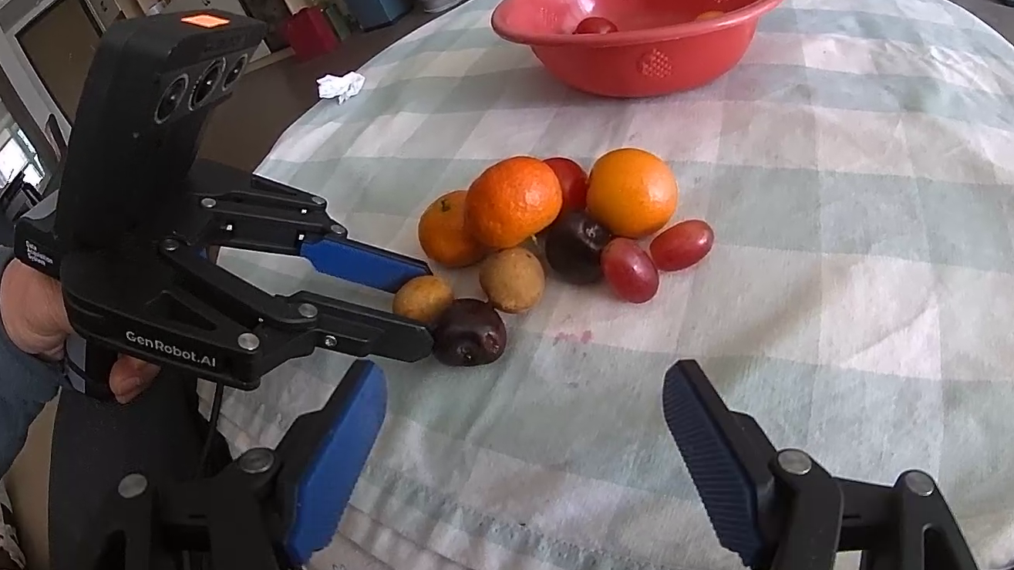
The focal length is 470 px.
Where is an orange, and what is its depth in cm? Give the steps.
Pixel: (633, 187)
Edges: (589, 188), (677, 198)
Size in the image = sqrt((677 - 589)^2 + (198 - 188)^2) = 89 px
True size: about 3.7 cm
Distance from the camera = focal length * true size / size in the image = 470 * 3.7 / 89 = 19.5 cm
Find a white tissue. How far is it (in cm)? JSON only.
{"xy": [333, 86], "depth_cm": 42.5}
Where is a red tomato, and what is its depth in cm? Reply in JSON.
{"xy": [573, 180], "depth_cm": 20.8}
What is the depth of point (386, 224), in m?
0.271
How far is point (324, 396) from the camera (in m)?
0.193
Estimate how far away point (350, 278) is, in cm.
20.5
